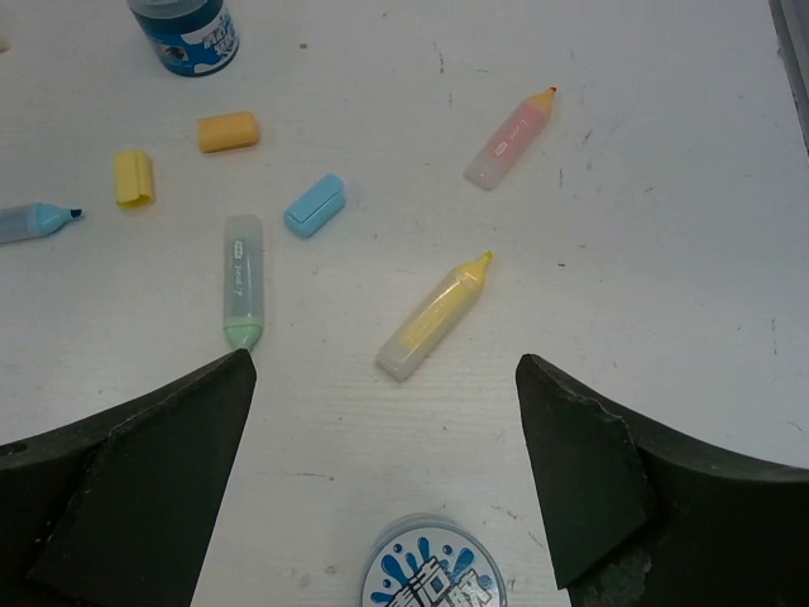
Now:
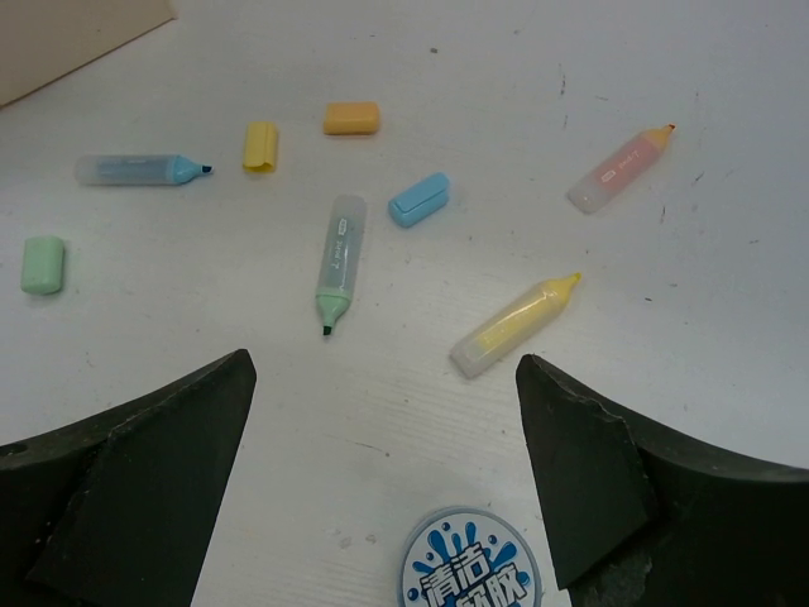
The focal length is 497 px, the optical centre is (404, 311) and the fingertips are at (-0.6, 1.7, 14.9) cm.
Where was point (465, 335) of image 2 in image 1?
[388, 338]
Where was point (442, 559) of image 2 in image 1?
[399, 583]
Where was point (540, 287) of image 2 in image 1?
[454, 273]
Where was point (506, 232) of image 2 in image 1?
[410, 223]
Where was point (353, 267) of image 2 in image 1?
[258, 290]
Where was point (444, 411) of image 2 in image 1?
[381, 421]
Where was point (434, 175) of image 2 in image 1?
[326, 177]
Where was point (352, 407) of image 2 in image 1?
[284, 438]
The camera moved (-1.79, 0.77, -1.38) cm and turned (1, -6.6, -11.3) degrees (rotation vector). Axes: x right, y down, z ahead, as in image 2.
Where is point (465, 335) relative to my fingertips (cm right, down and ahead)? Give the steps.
Match in image 1: (388, 338)
Lens distortion: small
Without the rotation = (388, 338) rotated by (-1, 6.6, 11.3) degrees = (439, 349)
Parallax in x = 439 − 465 = -26 px
Pixels from centre = 439 − 404 = 35 px
Depth = (focal length × move right − pixels from centre × move ahead) / parallax = (497 × (-1.79) − 35 × (-1.38)) / (-26) = (-889.63 − (-48.3)) / (-26) = -841.33 / (-26) = 32.4 cm
Right of the camera = (x − centre x) × depth / focal length = (465 − 404) × 32.4 / 497 = 4.0 cm
Down from the camera = (y − centre y) × depth / focal length = (335 − 311) × 32.4 / 497 = 1.6 cm
From the fingertips = (right, down, depth) − fingertips = (4.0, 1.6, 32.4) − (-0.6, 1.7, 14.9) = (4.6, -0.1, 17.5) cm
Would closing now pinch that exact spot? no
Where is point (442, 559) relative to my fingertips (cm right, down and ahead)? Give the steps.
Match in image 1: (399, 583)
Lens distortion: small
Without the rotation = (399, 583) rotated by (-1, 6.6, 11.3) degrees = (402, 593)
Parallax in x = 402 − 442 = -40 px
Pixels from centre = 402 − 404 = -2 px
Depth = (focal length × move right − pixels from centre × move ahead) / parallax = (497 × (-1.79) − (-2) × (-1.38)) / (-40) = (-889.63 − 2.76) / (-40) = -892.39 / (-40) = 22.3 cm
Right of the camera = (x − centre x) × depth / focal length = (442 − 404) × 22.3 / 497 = 1.7 cm
Down from the camera = (y − centre y) × depth / focal length = (559 − 311) × 22.3 / 497 = 11.1 cm
From the fingertips = (right, down, depth) − fingertips = (1.7, 11.1, 22.3) − (-0.6, 1.7, 14.9) = (2.3, 9.4, 7.4) cm
Would closing now pinch that exact spot? no
